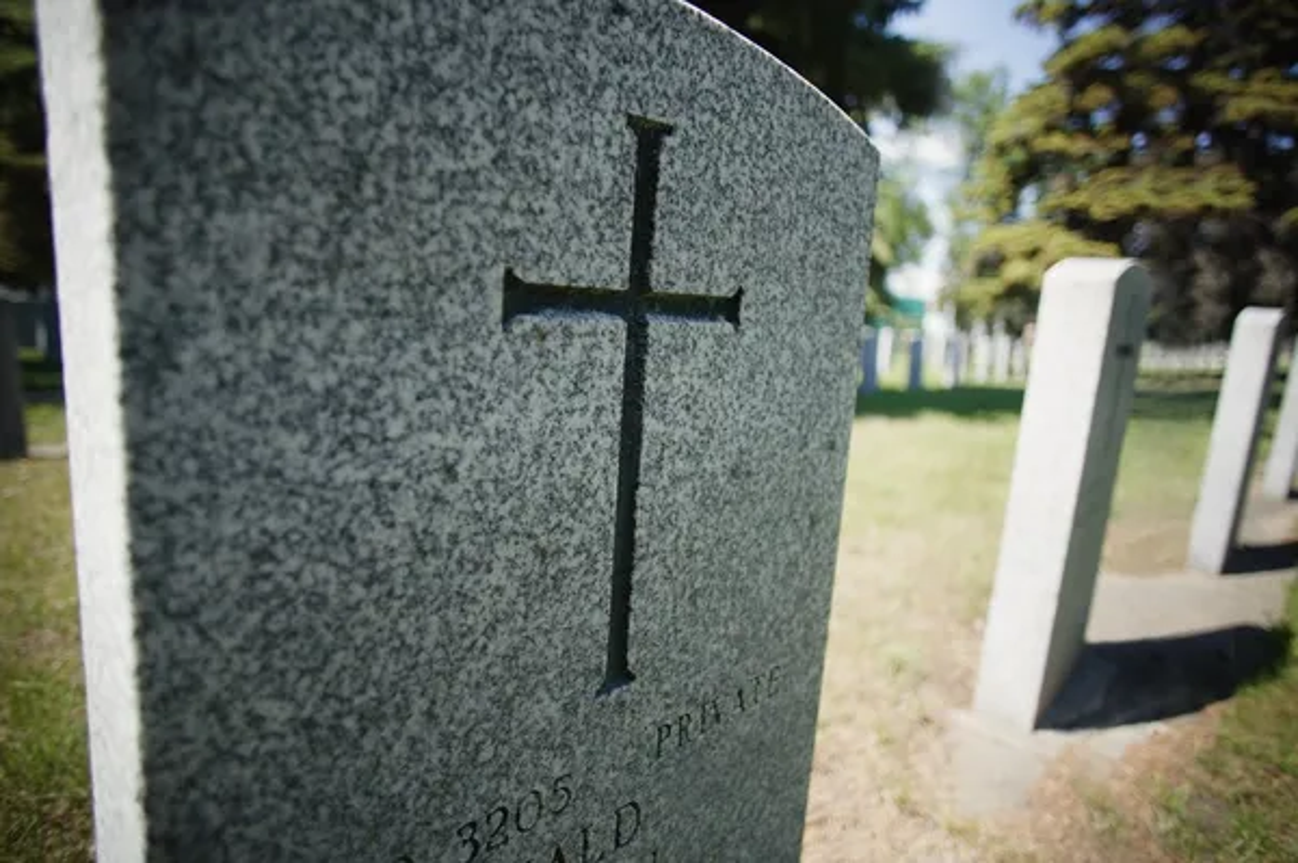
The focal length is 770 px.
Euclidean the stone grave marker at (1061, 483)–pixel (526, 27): 104.5 cm
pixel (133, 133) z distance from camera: 44.1 cm
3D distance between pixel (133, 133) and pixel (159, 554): 24.5 cm
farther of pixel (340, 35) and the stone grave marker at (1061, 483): the stone grave marker at (1061, 483)
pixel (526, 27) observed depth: 52.6 cm
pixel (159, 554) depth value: 46.3 cm
